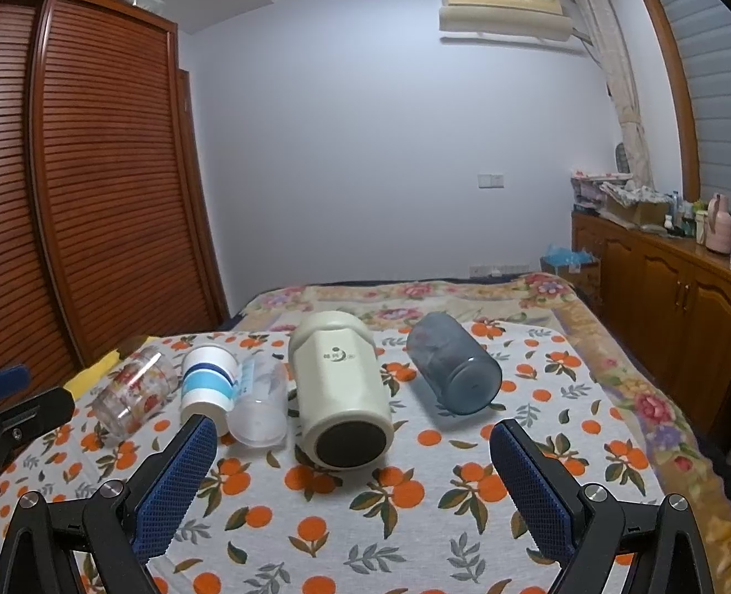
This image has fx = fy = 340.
How far off is the soft cloth located at 363,552 from whoever took this picture? Answer in cm.
Answer: 17.4 centimetres
Quick check: how far is the spot at 201,455 from the soft cloth located at 363,552? Answer in cm.
Answer: 15.0 centimetres
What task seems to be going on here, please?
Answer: Possibly picking up cups or bottles
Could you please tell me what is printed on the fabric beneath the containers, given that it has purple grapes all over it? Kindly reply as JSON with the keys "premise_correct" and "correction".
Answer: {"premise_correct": false, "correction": "The fabric is printed with orange fruits and leaves, not purple grapes."}
Could you check if the spot at 201,455 is closer to the camera than 14 centimetres?
Answer: yes
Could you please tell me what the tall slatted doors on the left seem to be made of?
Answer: They seem to be made of reddish-brown wood.
